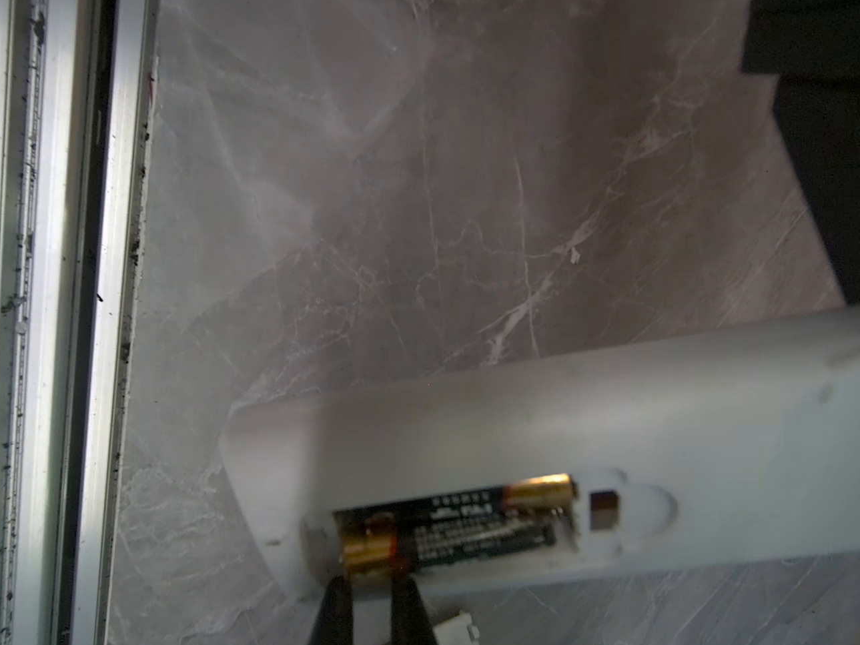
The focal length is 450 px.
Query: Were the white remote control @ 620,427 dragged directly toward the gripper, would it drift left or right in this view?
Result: left
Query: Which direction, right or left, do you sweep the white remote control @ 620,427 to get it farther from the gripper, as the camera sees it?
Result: right
